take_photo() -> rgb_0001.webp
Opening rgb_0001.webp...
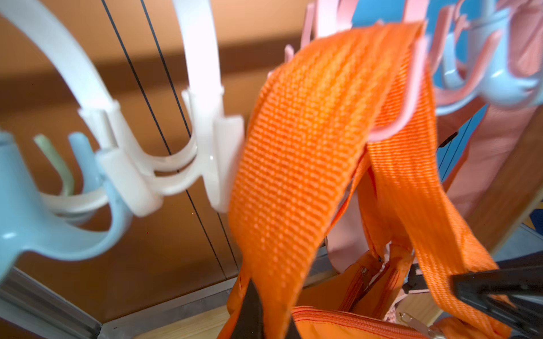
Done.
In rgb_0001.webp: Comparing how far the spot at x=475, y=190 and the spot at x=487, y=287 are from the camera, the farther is the spot at x=475, y=190.
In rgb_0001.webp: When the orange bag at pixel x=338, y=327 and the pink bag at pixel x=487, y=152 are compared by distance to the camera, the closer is the pink bag.
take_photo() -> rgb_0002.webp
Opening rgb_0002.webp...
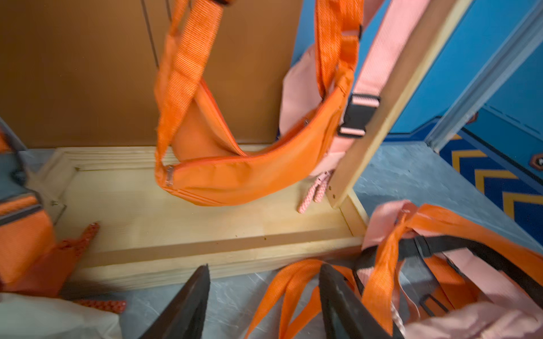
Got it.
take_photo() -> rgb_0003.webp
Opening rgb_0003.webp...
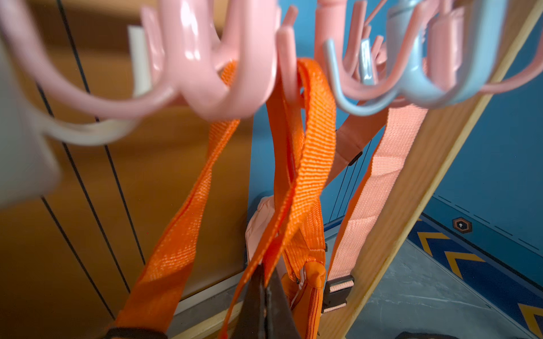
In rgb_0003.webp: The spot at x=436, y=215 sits 65cm from the camera.
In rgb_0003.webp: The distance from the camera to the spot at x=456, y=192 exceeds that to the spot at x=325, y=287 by 34cm.
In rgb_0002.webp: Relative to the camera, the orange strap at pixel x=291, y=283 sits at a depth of 30cm.
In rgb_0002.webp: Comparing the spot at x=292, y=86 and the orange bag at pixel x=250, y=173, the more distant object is the spot at x=292, y=86.
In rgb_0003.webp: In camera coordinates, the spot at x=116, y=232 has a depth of 28cm.
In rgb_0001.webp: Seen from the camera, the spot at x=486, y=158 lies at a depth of 18cm.
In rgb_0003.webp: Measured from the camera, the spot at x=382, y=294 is 50cm away.
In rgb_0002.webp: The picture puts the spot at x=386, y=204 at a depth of 34cm.
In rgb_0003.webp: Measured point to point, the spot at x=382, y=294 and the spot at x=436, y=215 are 34cm apart.
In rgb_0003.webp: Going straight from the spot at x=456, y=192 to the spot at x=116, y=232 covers 86cm.
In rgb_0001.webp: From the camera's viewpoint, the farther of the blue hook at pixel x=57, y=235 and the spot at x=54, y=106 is the spot at x=54, y=106.
